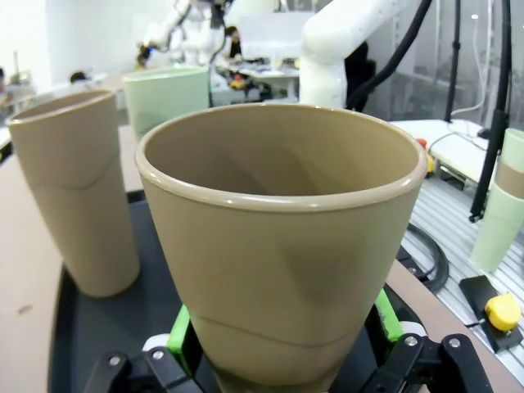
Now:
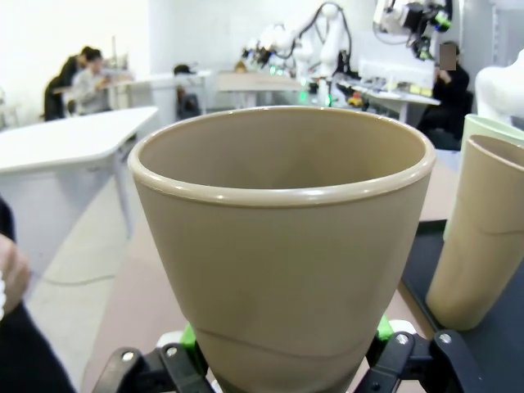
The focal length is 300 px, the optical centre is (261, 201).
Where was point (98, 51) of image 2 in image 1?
[1, 70]
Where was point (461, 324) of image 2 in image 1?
[88, 290]
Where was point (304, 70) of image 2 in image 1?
[193, 60]
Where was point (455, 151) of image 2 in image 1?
hidden
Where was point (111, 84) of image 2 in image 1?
[15, 101]
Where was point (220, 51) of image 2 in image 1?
[122, 52]
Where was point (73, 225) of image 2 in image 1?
out of view
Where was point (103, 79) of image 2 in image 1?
[6, 96]
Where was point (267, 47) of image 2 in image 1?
[146, 44]
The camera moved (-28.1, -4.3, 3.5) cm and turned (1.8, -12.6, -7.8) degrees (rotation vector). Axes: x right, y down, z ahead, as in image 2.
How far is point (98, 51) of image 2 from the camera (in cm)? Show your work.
Match in image 1: (1, 70)
Lens distortion: too large to triangulate
Depth by eye: about 246.9 cm
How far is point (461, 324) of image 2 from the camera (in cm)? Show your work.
Match in image 1: (88, 290)
Lens distortion: too large to triangulate
Depth by eye: about 20.6 cm
